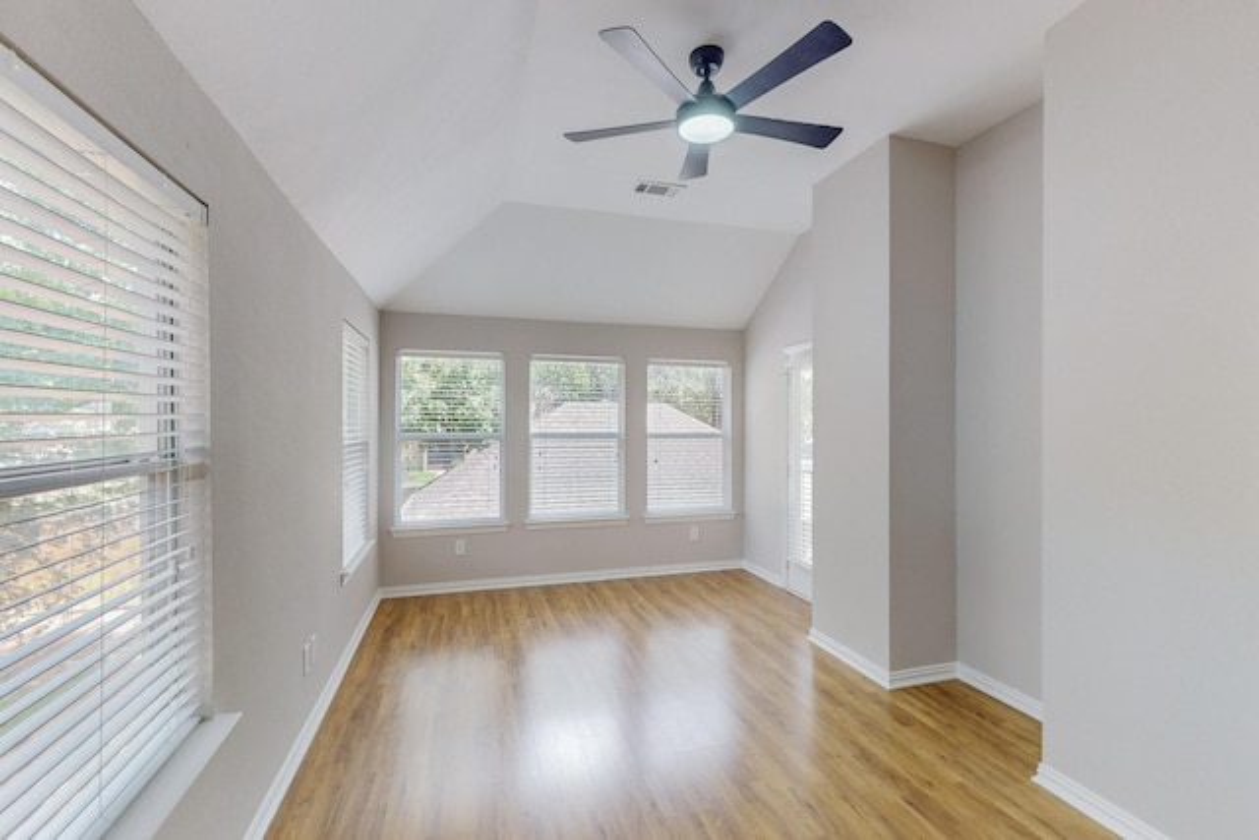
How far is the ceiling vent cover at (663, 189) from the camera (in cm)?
378.3
